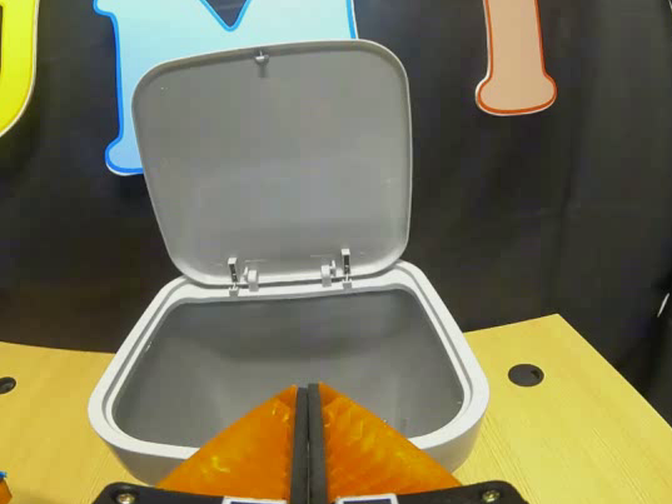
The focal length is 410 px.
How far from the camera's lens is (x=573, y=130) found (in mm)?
492

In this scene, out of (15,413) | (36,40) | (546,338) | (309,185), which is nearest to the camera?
(309,185)

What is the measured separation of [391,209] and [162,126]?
0.504ft

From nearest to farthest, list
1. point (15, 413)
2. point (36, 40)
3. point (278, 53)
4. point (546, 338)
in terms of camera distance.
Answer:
point (278, 53) → point (36, 40) → point (15, 413) → point (546, 338)

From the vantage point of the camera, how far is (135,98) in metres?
0.20

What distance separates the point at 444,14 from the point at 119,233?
1.661 ft

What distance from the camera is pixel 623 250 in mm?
593

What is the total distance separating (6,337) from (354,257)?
0.69 metres

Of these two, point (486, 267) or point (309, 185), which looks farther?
point (486, 267)

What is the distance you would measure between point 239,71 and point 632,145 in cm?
60.6

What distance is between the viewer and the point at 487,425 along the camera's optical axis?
455 millimetres

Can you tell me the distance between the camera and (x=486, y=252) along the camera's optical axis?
570 mm

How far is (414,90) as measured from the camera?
437 millimetres

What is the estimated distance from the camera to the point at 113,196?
1.486ft

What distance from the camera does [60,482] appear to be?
12.68 inches

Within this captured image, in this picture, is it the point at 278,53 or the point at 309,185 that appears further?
the point at 309,185

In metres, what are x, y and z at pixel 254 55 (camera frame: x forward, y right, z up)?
(0.197, -0.041, 0.121)

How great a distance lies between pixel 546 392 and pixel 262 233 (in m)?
0.48

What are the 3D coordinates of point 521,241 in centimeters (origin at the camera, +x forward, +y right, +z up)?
(57.0, 27.6, 1.7)

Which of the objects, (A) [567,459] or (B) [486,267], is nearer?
(A) [567,459]

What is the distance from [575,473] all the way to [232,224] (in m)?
0.47

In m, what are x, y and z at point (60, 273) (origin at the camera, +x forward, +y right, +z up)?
(0.499, -0.395, -0.036)

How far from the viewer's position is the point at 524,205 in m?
0.54
